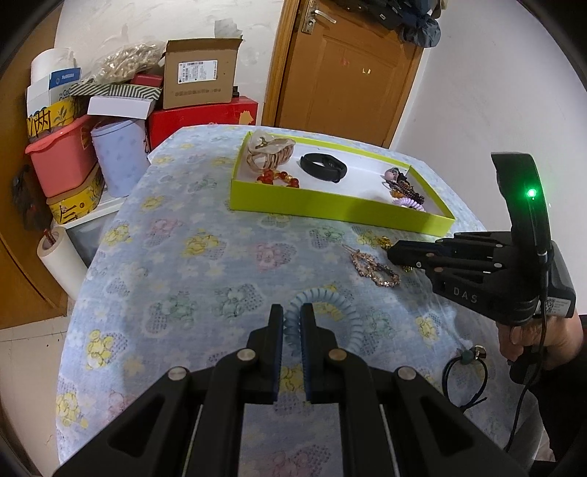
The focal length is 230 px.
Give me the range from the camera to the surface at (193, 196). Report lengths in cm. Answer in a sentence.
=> It's about 22.0 cm away.
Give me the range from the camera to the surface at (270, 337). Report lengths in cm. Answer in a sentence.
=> It's about 8.9 cm away.
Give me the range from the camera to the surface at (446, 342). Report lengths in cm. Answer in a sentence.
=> It's about 15.1 cm away.
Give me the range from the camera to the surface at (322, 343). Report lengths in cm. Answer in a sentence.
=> It's about 8.7 cm away.
